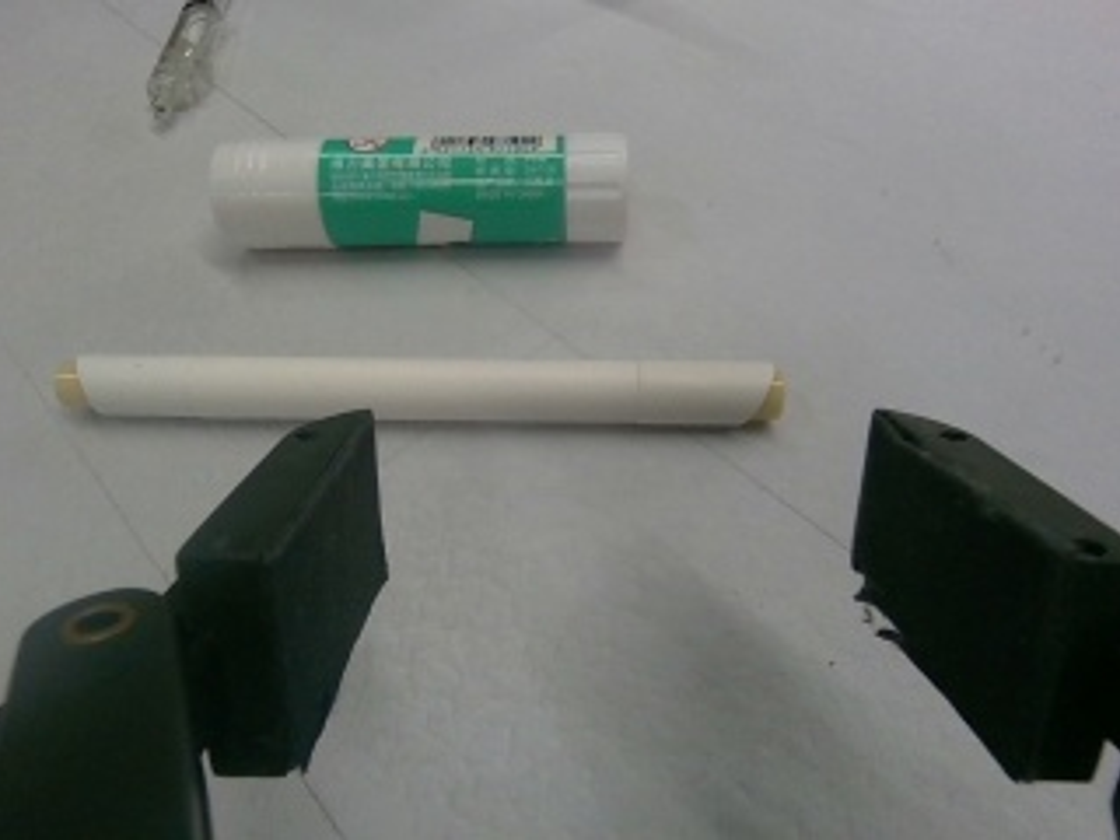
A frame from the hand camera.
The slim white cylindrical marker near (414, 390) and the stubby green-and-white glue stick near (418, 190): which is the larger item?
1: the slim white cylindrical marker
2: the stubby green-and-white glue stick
1: the slim white cylindrical marker
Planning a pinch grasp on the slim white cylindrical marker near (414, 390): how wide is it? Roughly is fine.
12 mm
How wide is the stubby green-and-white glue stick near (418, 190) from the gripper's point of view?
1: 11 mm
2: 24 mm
2: 24 mm
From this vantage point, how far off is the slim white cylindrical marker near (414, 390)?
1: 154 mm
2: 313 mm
1: 154 mm
